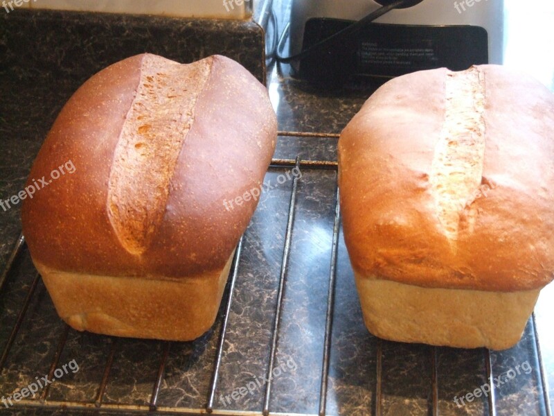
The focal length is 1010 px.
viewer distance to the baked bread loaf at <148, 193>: 26 inches
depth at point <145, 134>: 27 inches
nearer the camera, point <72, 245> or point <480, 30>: point <72, 245>
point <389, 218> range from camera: 26 inches
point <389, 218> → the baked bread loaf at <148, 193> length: 6 inches
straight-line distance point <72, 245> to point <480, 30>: 16 inches
